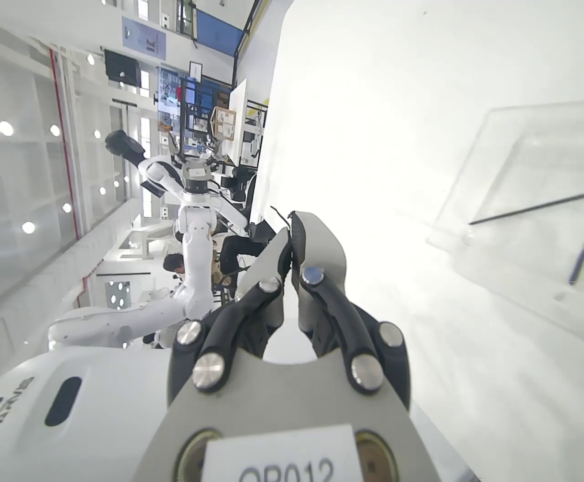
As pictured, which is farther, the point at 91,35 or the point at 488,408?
the point at 91,35

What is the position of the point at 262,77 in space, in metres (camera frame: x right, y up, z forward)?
(-0.465, 2.113, 2.877)

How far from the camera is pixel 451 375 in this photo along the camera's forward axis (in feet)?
0.558

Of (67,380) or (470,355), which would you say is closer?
(470,355)

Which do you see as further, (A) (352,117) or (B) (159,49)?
(B) (159,49)

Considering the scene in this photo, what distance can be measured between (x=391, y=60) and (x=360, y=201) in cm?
17.2

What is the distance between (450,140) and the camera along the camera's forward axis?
0.610 ft

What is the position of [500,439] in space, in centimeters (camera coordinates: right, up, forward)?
(14.1, -14.7, 14.0)

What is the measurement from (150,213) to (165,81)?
3.158 meters

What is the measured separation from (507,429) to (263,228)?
76.59 inches

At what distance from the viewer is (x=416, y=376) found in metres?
0.196

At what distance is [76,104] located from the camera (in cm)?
419.9

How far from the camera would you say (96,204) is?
4.955 meters

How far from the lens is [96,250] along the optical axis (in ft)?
15.081

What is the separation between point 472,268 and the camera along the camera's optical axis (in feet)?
0.535

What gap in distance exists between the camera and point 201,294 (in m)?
0.688

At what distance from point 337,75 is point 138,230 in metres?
6.235

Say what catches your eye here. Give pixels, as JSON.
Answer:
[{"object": "clear tray", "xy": [501, 150]}]
